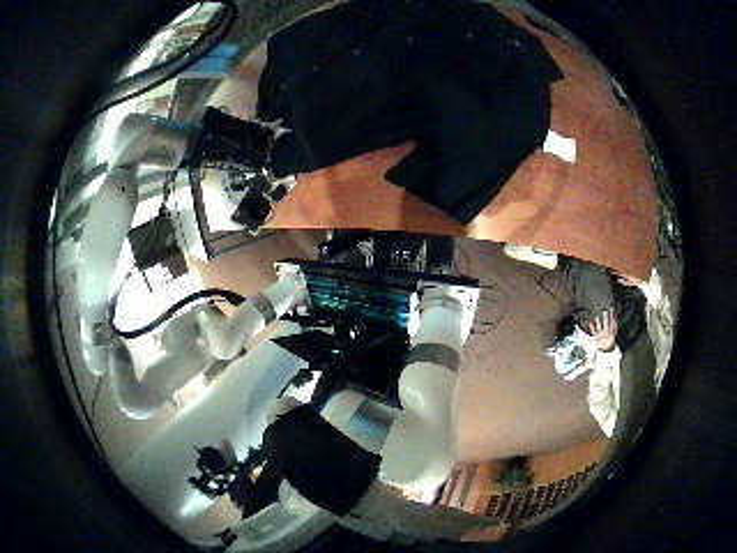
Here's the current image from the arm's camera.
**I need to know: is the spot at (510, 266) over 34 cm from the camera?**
Yep

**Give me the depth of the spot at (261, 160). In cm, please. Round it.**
24 cm

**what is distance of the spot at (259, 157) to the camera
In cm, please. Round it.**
23 cm

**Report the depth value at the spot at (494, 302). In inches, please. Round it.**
38 in

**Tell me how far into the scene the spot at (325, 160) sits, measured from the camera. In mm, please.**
275 mm

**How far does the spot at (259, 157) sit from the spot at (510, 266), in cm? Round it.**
121 cm

